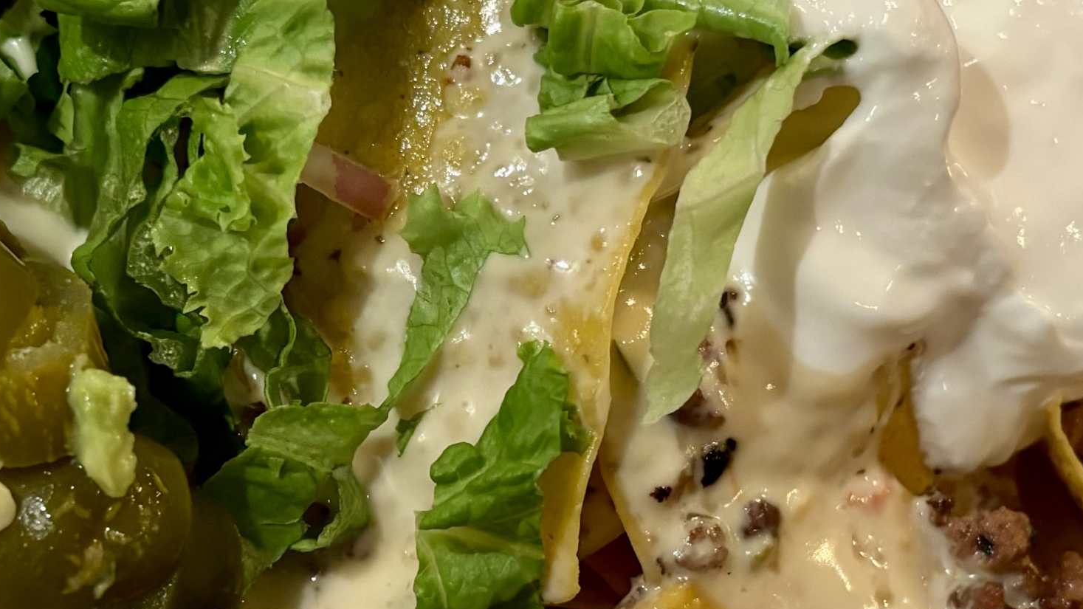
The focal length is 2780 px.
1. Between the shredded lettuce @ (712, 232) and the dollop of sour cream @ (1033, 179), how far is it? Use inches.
Somewhere around 1.7 in.
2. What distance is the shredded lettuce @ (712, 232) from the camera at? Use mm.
Depth: 291 mm.
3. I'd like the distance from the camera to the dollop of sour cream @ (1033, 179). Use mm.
I'd estimate 309 mm.
